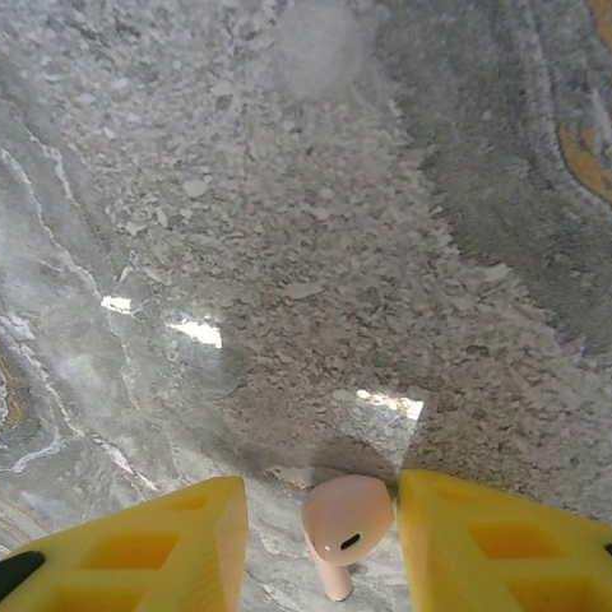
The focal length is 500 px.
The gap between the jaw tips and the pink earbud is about 0.3 in.
